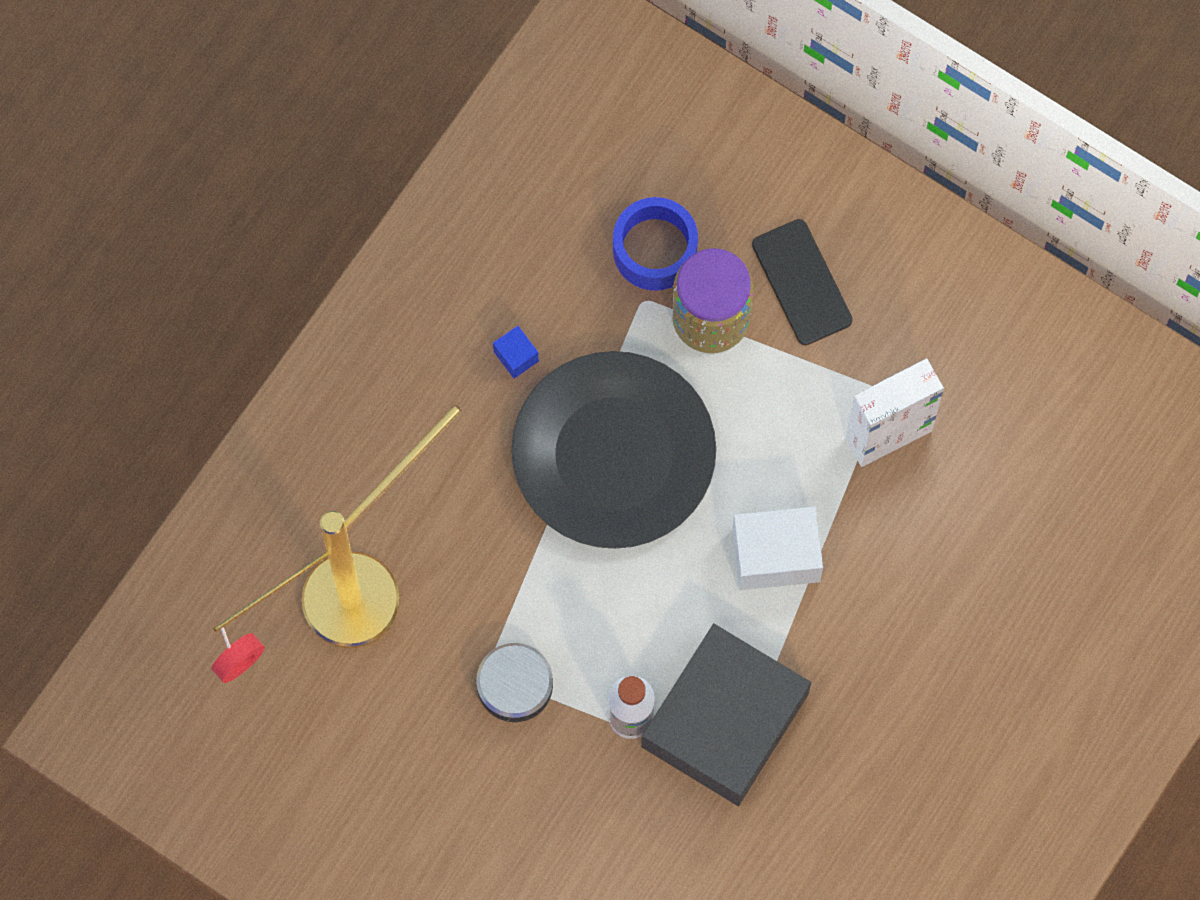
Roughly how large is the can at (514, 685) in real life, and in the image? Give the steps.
True size ≈ 8.8 cm
Edge pixels: (514, 643), (514, 721)
Apparent size = 721 - 643 = 78 px
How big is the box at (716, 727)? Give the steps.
True size ≈ 15.8 cm
Edge pixels: (687, 775), (763, 653)
Apparent size = √((763 - 687)² + (775 - 653)²) = 144 px
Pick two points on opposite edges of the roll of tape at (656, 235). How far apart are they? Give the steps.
True size ≈ 10.5 cm
Edge pixels: (627, 279), (678, 204)
Apparent size = √((678 - 627)² + (279 - 204)²) = 91 px
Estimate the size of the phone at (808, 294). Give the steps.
True size ≈ 14.0 cm
Edge pixels: (776, 228), (828, 335)
Apparent size = √((828 - 776)² + (335 - 228)²) = 119 px
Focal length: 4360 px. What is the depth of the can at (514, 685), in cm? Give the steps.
Depth = focal length × true size / apparent size = 4360 × 8.8 / 78 = 491.9 cm
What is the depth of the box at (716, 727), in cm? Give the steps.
Depth = focal length × true size / apparent size = 4360 × 15.8 / 144 = 478.4 cm
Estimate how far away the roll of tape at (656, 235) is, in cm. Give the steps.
Depth = focal length × true size / apparent size = 4360 × 10.5 / 91 = 503.1 cm
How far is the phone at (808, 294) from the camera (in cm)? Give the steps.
Depth = focal length × true size / apparent size = 4360 × 14.0 / 119 = 512.9 cm
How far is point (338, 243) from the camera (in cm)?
570.1
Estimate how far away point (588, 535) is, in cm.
491.2
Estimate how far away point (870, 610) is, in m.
4.909
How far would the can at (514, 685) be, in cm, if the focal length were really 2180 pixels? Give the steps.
Depth = focal length × true size / apparent size = 2180 × 8.8 / 78 = 245.9 cm
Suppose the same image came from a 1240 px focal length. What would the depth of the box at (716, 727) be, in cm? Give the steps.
Depth = focal length × true size / apparent size = 1240 × 15.8 / 144 = 136.1 cm
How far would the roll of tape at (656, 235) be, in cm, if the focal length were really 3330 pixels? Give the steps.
Depth = focal length × true size / apparent size = 3330 × 10.5 / 91 = 384.2 cm
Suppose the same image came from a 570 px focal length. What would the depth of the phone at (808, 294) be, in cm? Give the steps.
Depth = focal length × true size / apparent size = 570 × 14.0 / 119 = 67.1 cm
